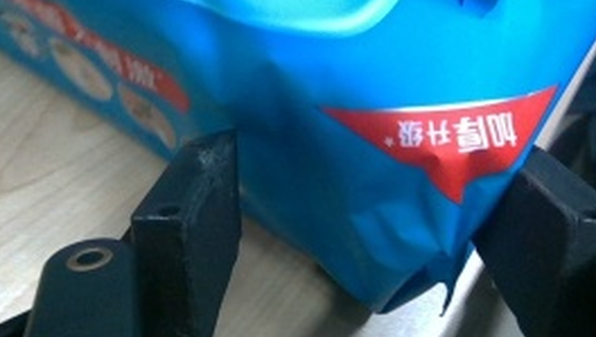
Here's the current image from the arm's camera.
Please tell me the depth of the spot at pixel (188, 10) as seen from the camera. around 9.0 cm
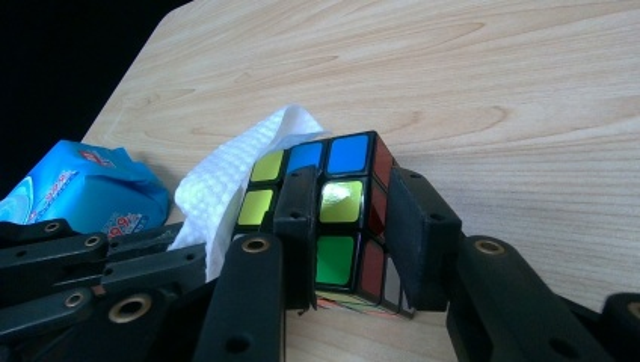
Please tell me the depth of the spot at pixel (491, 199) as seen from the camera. around 13.9 cm
